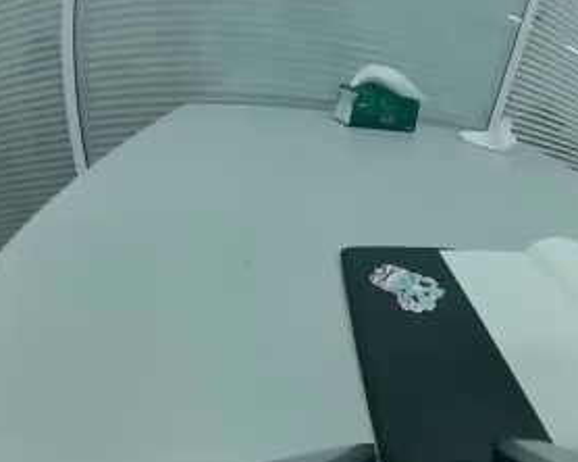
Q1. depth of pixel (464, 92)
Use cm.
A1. 73.2 centimeters.

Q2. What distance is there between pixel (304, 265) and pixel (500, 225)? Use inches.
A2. 8.6 inches.

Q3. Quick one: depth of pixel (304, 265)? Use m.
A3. 0.219 meters.

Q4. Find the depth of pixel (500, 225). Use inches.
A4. 11.0 inches.

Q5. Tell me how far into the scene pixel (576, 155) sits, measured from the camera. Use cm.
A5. 77.6 centimeters.

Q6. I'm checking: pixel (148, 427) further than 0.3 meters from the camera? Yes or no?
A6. No.

